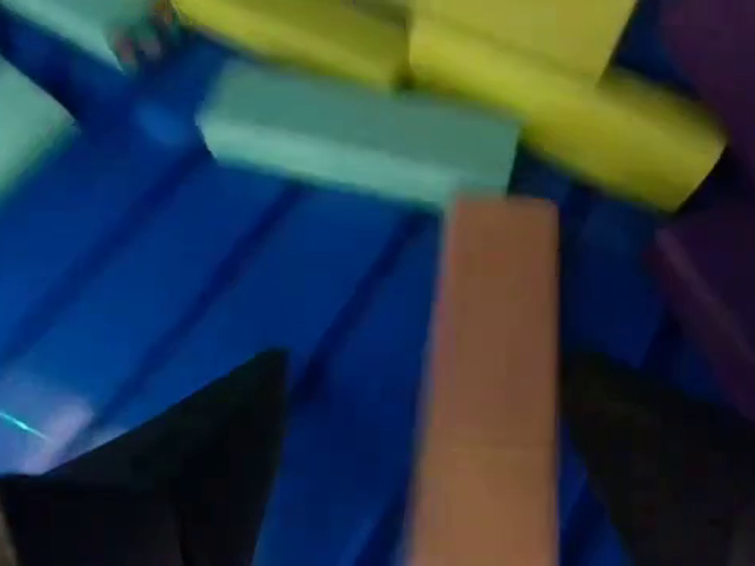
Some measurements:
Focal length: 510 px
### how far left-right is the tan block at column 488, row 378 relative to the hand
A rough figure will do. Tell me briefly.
That's 1 cm right.

